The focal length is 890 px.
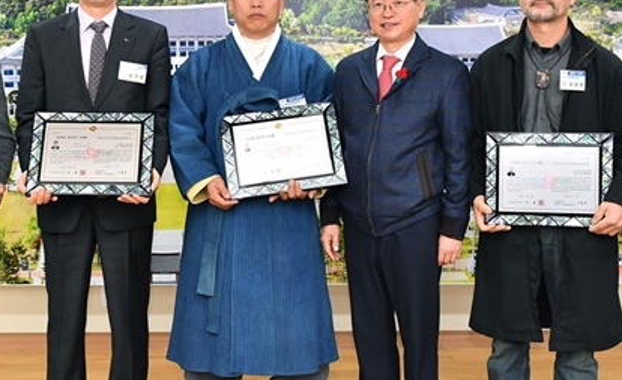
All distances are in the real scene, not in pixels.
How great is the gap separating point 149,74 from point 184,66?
13cm

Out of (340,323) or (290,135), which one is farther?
(340,323)

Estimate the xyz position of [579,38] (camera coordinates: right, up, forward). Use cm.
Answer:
(91, 51, 299)

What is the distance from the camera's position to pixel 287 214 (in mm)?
3266

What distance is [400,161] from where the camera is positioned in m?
3.06

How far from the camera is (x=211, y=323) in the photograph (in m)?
3.22

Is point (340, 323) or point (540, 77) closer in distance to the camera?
point (540, 77)

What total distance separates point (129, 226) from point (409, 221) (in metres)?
1.00

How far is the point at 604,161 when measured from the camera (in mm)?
2895

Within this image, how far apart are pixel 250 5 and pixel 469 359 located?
96.3 inches

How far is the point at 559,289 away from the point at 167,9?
9.41 ft

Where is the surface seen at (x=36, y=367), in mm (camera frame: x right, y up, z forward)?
(-1407, -911, 4662)

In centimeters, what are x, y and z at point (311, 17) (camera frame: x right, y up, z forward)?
(0, 96, 493)

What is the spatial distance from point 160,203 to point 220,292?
1843mm

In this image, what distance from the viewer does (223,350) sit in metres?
3.22

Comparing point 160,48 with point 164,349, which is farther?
point 164,349

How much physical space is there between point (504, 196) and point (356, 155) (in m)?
0.53

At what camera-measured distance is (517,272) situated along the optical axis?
3006mm

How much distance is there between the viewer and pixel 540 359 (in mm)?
4672

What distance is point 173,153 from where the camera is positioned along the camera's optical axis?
3.22 m

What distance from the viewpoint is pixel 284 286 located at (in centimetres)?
325
